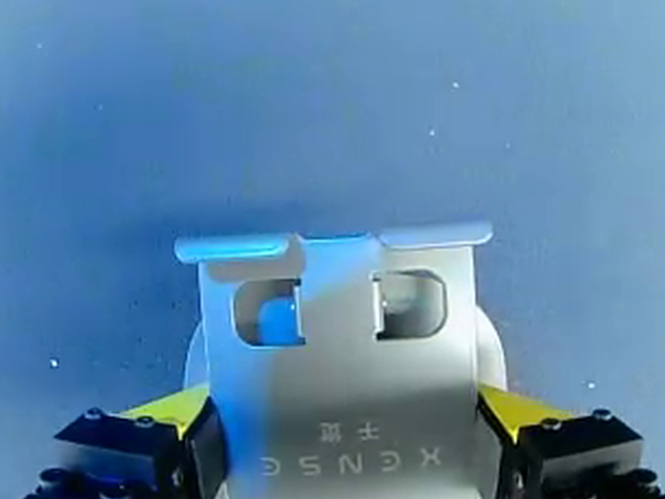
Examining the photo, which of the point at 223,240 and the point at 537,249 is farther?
the point at 537,249

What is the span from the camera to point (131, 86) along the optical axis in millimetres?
151

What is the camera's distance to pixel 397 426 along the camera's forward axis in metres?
0.096

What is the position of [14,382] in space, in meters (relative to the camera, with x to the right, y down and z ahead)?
(-0.131, 0.057, 0.151)

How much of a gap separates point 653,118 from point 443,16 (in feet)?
0.330

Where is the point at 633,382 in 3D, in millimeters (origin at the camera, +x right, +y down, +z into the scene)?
(125, 58, 158)

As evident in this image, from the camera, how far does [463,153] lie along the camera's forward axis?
15.4cm

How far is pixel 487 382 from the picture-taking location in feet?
0.361

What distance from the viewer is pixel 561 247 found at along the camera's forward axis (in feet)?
0.510

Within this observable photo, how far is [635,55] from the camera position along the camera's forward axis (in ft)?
0.509

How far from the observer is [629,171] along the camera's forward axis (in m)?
0.156

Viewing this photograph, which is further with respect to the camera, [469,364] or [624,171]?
[624,171]

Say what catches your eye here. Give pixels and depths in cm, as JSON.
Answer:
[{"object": "grey metal phone stand", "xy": [336, 349], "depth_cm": 9.6}]

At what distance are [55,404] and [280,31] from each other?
6.58 inches

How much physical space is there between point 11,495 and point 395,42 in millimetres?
255

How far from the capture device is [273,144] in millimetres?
153
